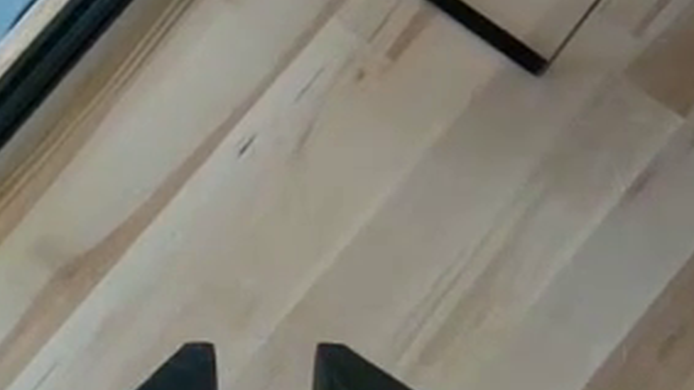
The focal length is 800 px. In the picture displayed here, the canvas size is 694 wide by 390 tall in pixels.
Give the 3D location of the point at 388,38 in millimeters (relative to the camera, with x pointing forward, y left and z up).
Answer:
(458, -21, 87)

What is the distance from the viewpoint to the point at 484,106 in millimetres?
452

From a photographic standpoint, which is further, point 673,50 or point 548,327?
point 673,50

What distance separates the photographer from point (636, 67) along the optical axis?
461 millimetres

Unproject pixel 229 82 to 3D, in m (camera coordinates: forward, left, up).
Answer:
(0.448, 0.067, 0.063)

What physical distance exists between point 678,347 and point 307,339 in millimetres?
184

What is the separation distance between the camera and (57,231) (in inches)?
16.66

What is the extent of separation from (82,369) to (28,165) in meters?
0.120

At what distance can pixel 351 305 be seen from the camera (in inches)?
16.66

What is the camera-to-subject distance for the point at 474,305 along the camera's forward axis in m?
0.427

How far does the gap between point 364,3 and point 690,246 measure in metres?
0.213

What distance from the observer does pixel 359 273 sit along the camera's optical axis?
42.7cm

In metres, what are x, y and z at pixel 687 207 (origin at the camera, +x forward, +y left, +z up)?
(0.444, -0.171, -0.007)

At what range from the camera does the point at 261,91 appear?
1.468 ft

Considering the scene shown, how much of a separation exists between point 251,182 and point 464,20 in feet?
0.482

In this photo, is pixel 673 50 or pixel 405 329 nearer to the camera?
pixel 405 329

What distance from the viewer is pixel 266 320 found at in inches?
16.49

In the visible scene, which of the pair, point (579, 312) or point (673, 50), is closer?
point (579, 312)

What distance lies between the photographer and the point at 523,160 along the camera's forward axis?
0.446 m

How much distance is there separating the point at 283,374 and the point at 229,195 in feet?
0.331

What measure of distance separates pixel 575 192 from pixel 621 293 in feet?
0.185
